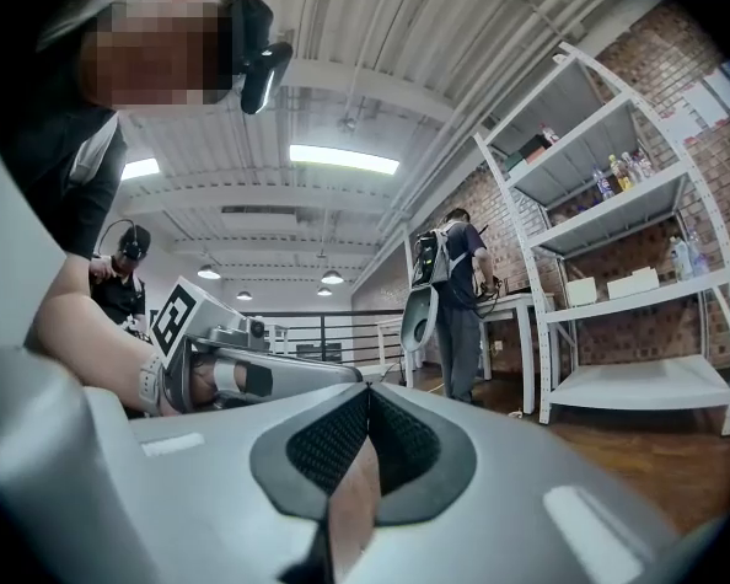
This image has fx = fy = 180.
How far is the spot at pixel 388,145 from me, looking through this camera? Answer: about 199.3 cm
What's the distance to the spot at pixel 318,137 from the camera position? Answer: about 184.7 cm
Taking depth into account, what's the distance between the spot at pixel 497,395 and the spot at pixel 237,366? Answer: about 164.7 cm
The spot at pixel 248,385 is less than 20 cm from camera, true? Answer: yes
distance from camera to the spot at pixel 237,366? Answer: about 11.3 cm
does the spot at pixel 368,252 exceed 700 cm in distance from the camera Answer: no
